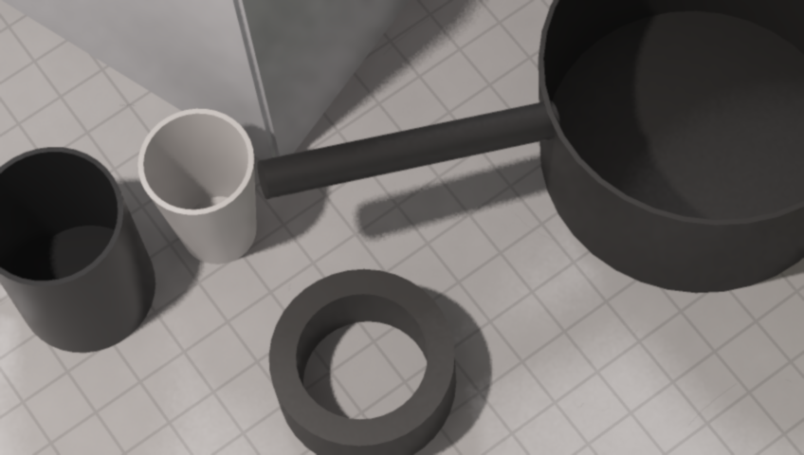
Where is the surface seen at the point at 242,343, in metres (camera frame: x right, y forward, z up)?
(-0.097, 1.204, -0.070)

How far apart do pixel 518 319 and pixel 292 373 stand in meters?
0.15

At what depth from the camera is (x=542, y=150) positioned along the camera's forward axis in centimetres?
120.3

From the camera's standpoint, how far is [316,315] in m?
1.16

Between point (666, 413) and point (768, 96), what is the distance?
0.22 m

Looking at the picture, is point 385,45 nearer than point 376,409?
No

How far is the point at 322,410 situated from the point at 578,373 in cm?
16.0

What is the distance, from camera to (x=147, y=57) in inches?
47.87

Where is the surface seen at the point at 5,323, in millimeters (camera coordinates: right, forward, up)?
(-242, 1215, -59)

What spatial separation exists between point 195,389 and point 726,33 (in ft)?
1.32

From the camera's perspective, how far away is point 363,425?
1.13 meters

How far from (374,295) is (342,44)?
6.50 inches

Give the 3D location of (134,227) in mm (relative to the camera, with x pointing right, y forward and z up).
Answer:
(-155, 1153, 0)

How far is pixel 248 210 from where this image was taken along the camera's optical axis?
3.844ft

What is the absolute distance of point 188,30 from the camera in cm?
113.0

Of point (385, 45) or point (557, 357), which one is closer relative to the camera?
point (557, 357)

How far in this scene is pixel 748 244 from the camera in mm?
1129

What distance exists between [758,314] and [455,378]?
18.7 cm

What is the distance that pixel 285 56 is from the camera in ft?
3.77

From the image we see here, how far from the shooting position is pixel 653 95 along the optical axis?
4.102 feet
